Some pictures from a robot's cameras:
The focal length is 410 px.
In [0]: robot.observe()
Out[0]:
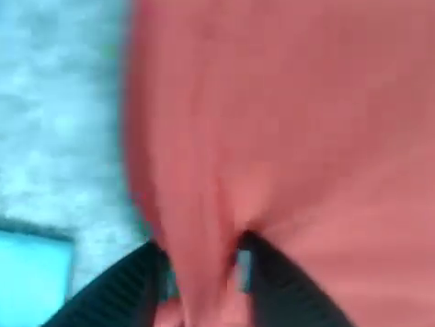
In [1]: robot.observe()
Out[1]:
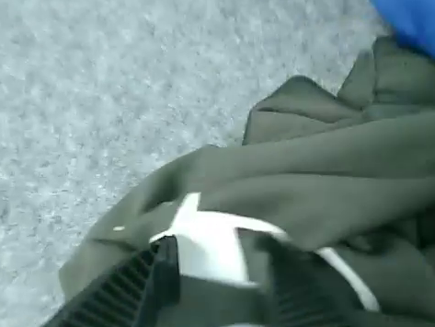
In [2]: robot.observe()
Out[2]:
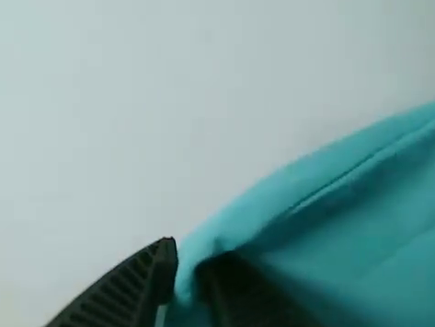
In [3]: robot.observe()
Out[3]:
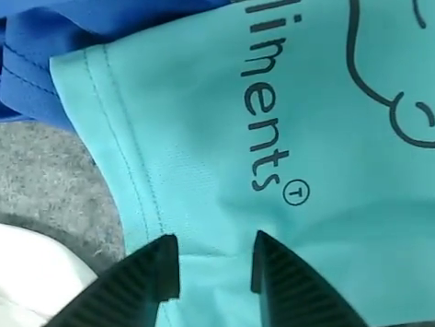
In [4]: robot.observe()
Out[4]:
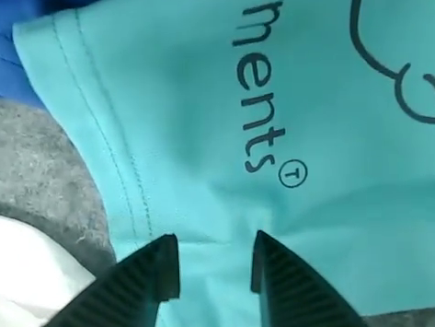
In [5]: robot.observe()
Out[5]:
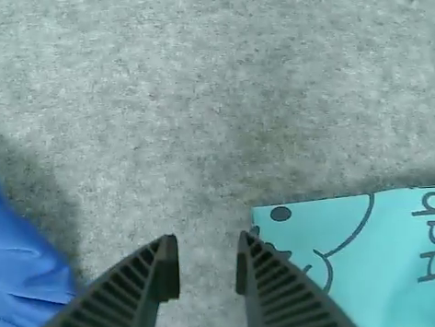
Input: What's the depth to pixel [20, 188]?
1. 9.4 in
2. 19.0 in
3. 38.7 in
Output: 1.
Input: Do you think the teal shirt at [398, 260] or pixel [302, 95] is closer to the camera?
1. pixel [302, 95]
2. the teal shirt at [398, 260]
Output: 2.
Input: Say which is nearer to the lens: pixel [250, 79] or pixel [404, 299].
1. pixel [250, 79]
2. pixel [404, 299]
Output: 2.
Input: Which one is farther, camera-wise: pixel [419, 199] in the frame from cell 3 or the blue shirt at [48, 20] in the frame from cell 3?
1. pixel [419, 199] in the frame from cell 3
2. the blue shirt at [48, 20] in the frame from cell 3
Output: 1.
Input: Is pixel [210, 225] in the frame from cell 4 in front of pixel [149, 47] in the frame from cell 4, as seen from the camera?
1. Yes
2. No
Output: 2.
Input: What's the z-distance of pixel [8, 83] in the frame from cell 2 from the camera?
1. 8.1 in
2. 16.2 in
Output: 2.
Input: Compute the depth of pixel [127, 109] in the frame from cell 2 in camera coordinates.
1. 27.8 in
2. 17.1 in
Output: 2.
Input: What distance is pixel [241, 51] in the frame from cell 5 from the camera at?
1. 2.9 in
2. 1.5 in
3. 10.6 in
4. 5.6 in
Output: 3.
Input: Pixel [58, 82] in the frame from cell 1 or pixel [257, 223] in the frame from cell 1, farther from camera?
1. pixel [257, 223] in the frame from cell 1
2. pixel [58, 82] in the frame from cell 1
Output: 2.
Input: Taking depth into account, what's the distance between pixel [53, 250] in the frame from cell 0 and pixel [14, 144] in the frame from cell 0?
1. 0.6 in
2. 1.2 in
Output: 2.
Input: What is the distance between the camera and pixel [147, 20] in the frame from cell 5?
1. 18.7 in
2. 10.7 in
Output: 2.
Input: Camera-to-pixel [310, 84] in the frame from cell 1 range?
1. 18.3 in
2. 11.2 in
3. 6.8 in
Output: 3.
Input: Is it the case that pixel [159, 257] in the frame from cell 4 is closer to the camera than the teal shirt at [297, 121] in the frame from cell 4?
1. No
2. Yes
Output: 2.
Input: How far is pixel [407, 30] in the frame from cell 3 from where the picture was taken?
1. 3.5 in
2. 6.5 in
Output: 2.
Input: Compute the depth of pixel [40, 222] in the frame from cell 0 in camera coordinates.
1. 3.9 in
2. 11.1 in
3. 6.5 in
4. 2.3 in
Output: 1.
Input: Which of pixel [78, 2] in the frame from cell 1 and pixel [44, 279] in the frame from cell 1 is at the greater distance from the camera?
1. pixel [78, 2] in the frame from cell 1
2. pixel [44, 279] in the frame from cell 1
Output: 1.
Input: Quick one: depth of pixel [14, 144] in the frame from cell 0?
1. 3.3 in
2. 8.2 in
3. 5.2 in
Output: 1.
